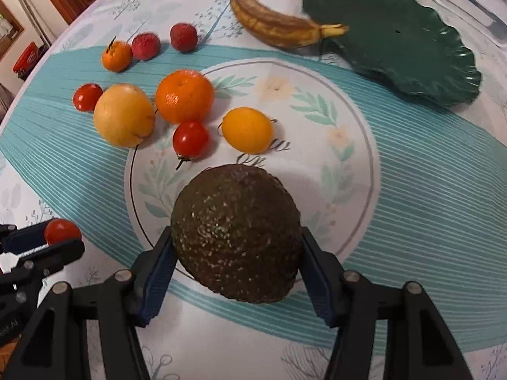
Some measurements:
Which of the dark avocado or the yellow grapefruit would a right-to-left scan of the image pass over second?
the yellow grapefruit
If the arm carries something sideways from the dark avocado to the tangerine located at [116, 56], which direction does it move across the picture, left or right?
left
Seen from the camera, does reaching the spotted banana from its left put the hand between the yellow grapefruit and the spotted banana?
yes
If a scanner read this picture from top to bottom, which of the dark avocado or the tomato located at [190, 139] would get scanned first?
the tomato
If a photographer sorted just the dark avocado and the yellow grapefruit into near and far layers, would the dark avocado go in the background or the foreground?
the foreground
